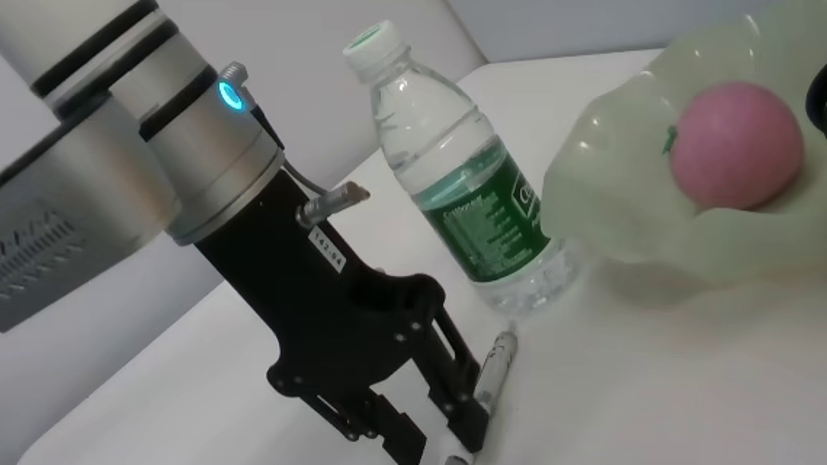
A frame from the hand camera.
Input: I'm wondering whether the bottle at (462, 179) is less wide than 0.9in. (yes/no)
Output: No.
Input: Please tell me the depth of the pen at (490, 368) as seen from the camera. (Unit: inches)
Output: 17.9
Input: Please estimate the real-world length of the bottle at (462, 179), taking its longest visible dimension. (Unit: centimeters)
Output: 17.8
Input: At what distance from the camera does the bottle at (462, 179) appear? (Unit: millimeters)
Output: 466
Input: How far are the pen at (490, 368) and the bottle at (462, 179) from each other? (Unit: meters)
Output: 0.098
